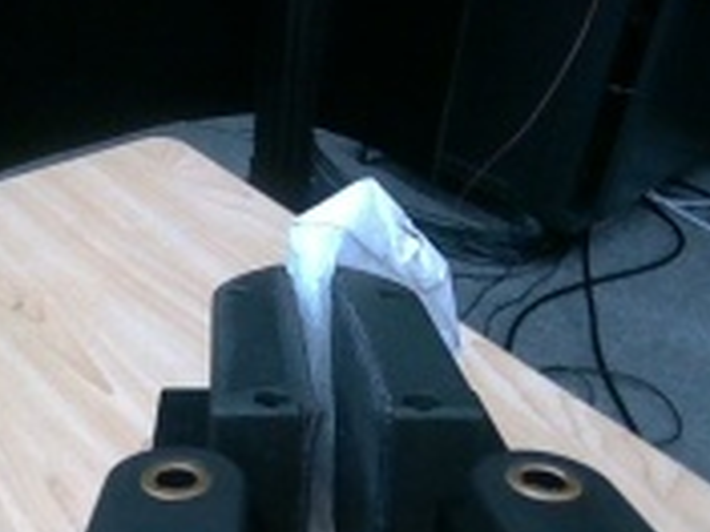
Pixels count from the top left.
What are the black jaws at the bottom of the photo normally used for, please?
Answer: They are normally used for gripping and holding objects.
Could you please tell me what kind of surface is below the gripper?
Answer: It is a light tabletop with a wood-grain look.
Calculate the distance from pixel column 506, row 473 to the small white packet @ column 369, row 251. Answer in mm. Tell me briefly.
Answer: approx 49 mm
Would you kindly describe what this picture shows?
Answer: A black gripper holds a crumpled white item above a light wood-grain table, with dark equipment and loose cables on a grey floor behind it.
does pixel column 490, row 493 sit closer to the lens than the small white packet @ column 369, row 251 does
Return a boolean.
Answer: true
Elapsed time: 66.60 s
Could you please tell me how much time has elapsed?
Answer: The elapsed time is 66.60 s.
